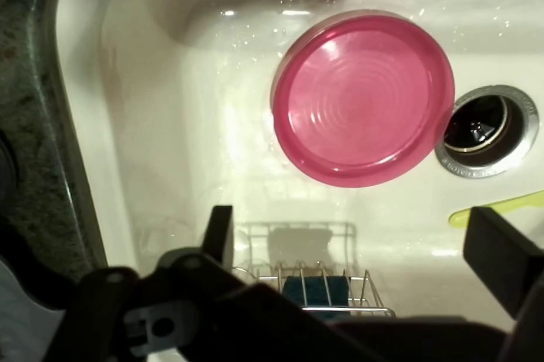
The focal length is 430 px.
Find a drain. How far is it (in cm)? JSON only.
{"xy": [526, 145], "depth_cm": 48.6}
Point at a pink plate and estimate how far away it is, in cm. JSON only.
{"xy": [363, 99], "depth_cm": 45.5}
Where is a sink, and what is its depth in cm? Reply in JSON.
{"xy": [145, 139], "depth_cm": 34.8}
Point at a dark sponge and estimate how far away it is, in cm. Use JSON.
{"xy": [330, 298], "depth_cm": 42.7}
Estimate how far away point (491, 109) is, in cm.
47.4
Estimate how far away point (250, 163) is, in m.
0.492
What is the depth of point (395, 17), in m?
0.409
